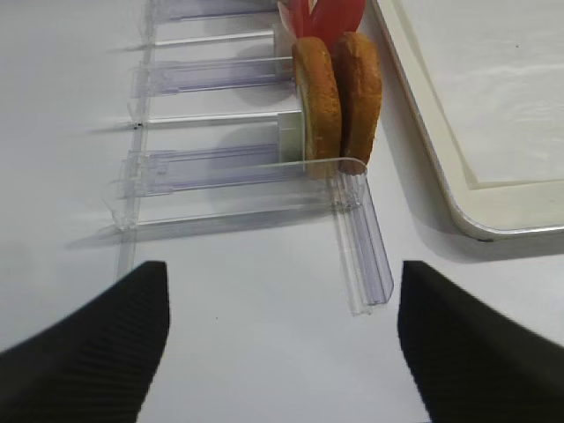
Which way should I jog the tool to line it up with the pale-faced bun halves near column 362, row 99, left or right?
right
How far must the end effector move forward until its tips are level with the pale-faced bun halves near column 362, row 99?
16.0 cm
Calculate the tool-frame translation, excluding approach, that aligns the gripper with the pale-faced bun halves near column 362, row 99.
4.9 cm to the right; 2.7 cm up
